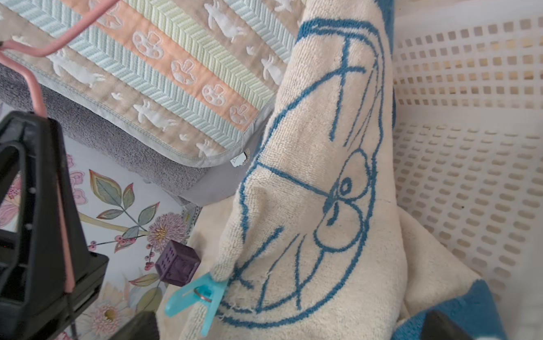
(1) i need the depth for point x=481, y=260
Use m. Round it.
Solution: Roughly 0.22 m.
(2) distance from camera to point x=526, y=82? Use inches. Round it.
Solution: Roughly 9 in.
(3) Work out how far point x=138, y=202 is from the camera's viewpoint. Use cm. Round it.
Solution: Roughly 63 cm.
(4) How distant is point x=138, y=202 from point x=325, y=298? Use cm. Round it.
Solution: Roughly 54 cm.
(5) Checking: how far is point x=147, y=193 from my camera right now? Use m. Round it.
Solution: Roughly 0.64 m.
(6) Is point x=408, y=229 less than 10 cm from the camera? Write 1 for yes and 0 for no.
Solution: 0
